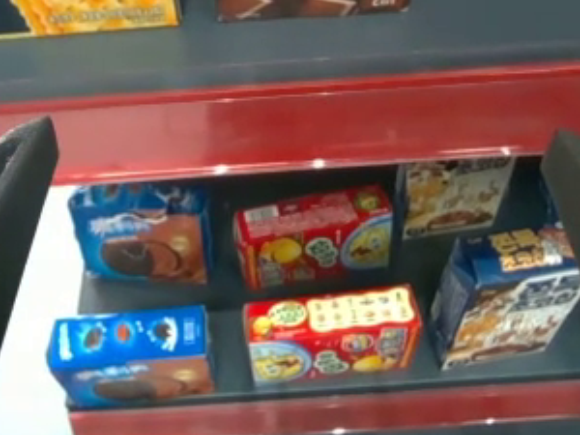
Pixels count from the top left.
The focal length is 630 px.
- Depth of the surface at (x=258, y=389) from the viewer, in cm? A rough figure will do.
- approx. 55 centimetres
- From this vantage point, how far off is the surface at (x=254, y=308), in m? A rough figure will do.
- approx. 0.53 metres
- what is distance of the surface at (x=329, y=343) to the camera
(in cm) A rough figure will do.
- approx. 53 centimetres
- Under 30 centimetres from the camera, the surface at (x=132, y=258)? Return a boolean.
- false
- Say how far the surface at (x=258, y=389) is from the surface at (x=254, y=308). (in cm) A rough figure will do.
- approx. 8 centimetres
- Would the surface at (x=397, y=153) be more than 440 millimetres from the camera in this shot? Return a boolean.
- false
